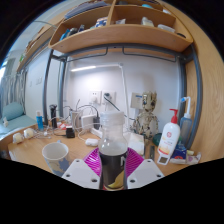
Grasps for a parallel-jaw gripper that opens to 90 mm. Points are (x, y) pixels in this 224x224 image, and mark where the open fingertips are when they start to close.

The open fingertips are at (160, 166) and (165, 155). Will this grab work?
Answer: No

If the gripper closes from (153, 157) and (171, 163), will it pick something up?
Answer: Yes

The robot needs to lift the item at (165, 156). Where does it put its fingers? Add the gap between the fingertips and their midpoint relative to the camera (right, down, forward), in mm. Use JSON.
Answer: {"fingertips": [[153, 157], [172, 163]], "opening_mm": 88, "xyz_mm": [185, 182, 241]}

